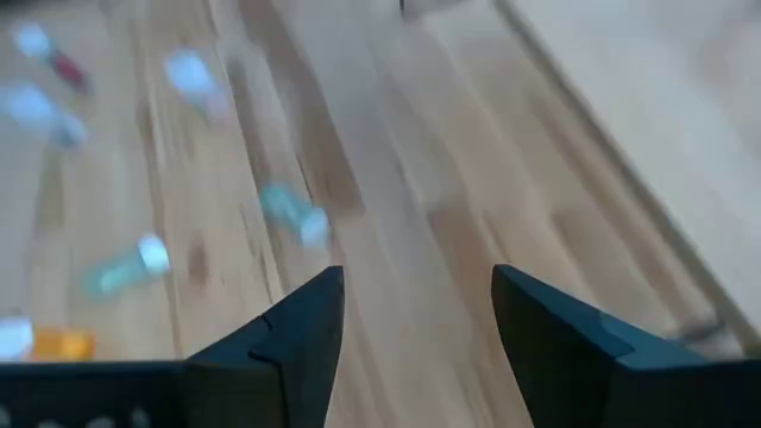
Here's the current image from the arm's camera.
> Along the line the hand is pointing, how far ahead of the fingertips does the white cap at (155, 255) lie? A rough figure will do.
about 193 mm
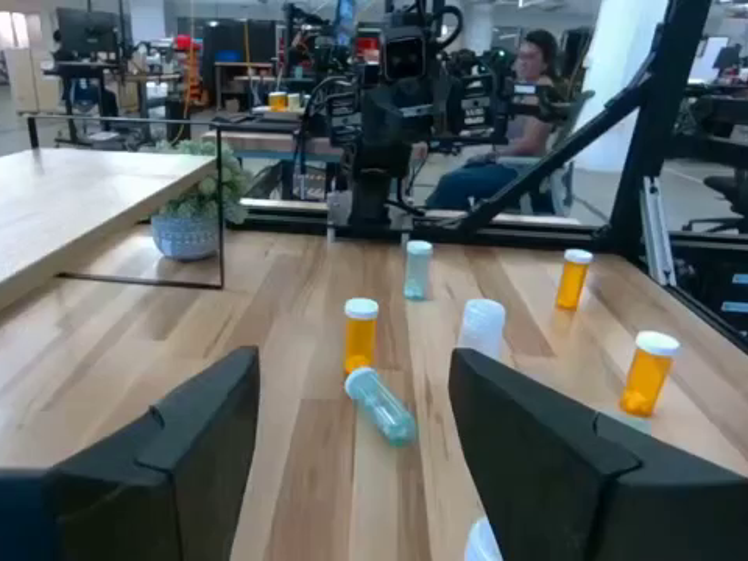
> Along the line the hand is pointing, how far ahead of the fingertips does the tiny bottle at (382, 407) lie? A rough figure will do.
about 212 mm
